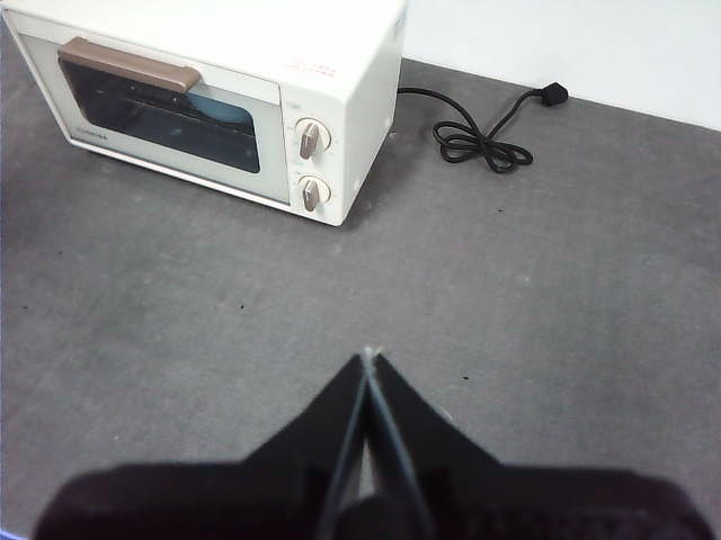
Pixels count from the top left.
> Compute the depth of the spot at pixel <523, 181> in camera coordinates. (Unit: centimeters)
Estimated at 70 centimeters.
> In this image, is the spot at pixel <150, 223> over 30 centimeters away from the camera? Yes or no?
Yes.
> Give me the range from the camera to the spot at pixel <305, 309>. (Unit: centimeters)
Close to 55 centimeters.
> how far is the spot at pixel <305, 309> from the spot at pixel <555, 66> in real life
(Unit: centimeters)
roughly 57 centimeters
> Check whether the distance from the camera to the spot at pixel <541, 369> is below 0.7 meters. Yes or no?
Yes.
